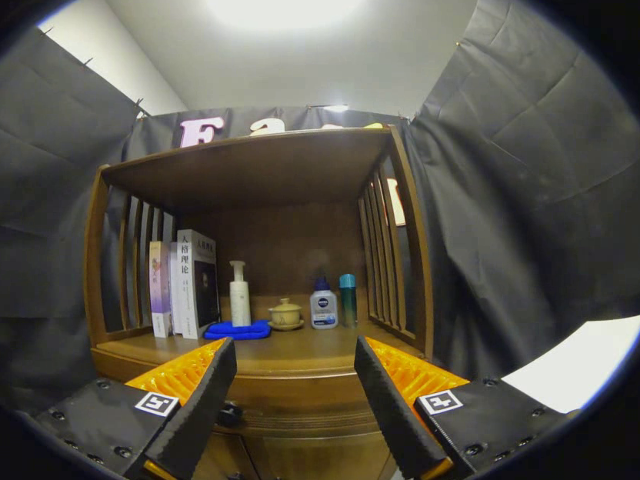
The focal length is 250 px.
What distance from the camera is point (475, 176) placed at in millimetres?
1005

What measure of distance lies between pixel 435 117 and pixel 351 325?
1454mm

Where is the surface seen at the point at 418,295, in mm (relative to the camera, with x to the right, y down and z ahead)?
(132, 83, 312)

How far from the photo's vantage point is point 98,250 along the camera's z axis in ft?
1.055

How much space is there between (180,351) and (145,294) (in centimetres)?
21.5

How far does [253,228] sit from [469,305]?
0.926 meters

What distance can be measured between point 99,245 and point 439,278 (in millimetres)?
1250

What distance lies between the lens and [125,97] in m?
0.999

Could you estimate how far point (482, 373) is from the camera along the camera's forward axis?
2.323ft

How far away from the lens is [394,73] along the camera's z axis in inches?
82.46

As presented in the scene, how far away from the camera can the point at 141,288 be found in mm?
458

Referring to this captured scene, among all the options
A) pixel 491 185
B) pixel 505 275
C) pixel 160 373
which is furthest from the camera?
pixel 491 185

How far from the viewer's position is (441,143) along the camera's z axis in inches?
49.35

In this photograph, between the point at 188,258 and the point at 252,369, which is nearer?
the point at 252,369

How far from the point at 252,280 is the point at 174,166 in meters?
0.392

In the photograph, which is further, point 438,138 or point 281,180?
point 438,138

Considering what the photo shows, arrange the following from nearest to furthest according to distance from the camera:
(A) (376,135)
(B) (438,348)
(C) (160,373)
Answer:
1. (C) (160,373)
2. (A) (376,135)
3. (B) (438,348)

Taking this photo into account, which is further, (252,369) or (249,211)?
(249,211)

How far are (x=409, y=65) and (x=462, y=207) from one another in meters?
2.164

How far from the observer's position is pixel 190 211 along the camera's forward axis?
64.3cm

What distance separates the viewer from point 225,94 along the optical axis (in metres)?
2.340

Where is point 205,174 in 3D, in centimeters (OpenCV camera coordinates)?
(-22.1, -14.8, 43.8)

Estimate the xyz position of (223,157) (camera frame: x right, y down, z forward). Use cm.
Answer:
(-16.3, -16.4, 38.8)
